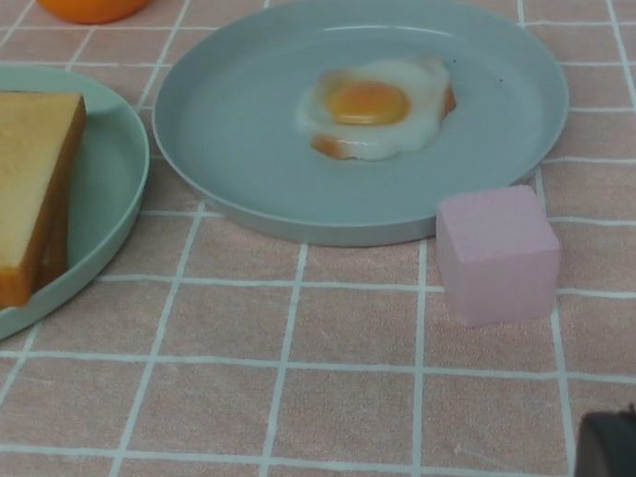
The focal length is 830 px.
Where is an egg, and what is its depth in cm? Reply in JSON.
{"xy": [374, 106], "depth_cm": 38.6}
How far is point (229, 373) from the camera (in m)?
0.293
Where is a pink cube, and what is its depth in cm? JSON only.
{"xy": [497, 255], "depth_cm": 27.8}
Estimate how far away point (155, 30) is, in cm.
47.2
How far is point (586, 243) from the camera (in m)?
0.327
